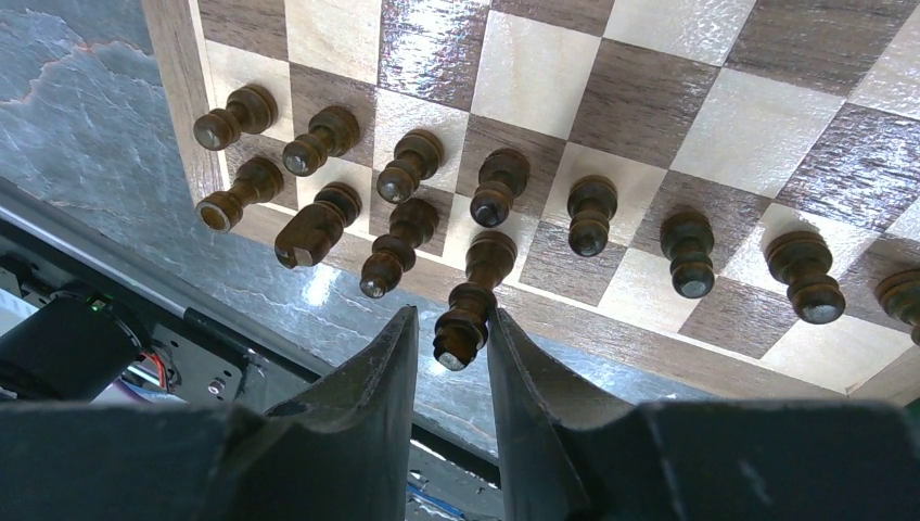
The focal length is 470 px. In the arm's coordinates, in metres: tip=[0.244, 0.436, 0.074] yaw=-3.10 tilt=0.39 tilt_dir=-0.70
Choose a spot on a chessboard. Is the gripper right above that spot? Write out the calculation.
Chessboard: at (736, 103)
Going straight down, the gripper lands at: (451, 316)
Offset right in the picture ≈ 0.069 m
Offset up in the picture ≈ 0.063 m
Picture right, in the arm's axes = (cos(yaw), sin(yaw)) = (cos(-3.10), sin(-3.10)) = (-0.999, -0.042)
Picture up, in the arm's axes = (-sin(yaw), cos(yaw)) = (0.042, -0.999)
Move = offset right × picture right + offset up × picture up = 0.069 × (-0.999, -0.042) + 0.063 × (0.042, -0.999) = (-0.066, -0.066) m
Goal = tip + move = (0.244, 0.436) + (-0.066, -0.066) = (0.178, 0.370) m
Length of the move = √((-0.066)² + (-0.066)²) = 0.093 m
Lined up (within 0.02 m)? 0.093 ≥ 0.02, so no
